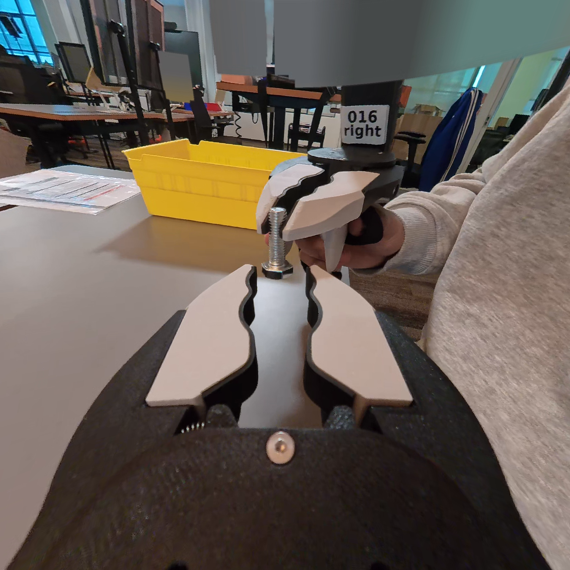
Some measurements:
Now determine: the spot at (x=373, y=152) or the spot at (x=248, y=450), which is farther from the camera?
The spot at (x=373, y=152) sits farther back.
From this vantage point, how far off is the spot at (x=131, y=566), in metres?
It's about 0.037 m away.
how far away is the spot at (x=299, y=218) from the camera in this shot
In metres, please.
Approximately 0.124 m.
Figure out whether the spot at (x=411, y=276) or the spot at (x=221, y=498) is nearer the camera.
I'd say the spot at (x=221, y=498).
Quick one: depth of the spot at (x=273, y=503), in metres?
Maybe 0.043 m.
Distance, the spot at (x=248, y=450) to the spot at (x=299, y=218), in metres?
Straight line: 0.103 m.
